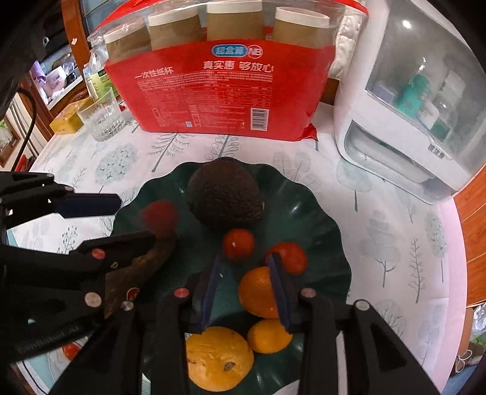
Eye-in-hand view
### Would a computed width ratio of the red tomato at x=238, y=242 over the dark avocado above one be a mistake?
Yes

### Which would need a bigger patch of clear table to be put down, the red tomato at x=238, y=242 or the dark avocado?
The dark avocado

